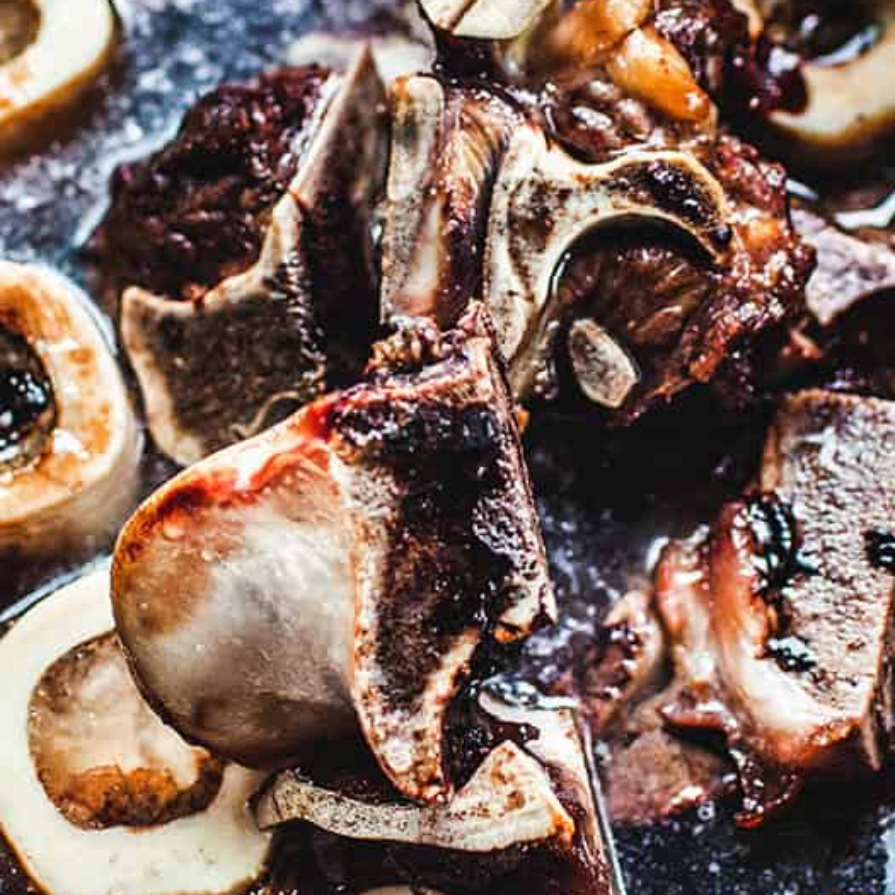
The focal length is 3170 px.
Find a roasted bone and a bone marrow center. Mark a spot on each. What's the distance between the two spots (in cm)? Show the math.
Roasted bone: at (341, 566), depth ≈ 41.3 cm
Bone marrow center: at (106, 745), depth ≈ 44.8 cm
Difference in the image plane ≈ 4.4 cm
Depth difference = 44.8 − 41.3 = 3.5 cm
Total distance = √(difference in the image plane² + depth difference²) = √(4.4² + 3.5²) = 5.6 cm
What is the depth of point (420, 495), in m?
0.417
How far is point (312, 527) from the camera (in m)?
0.414
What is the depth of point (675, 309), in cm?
44.3
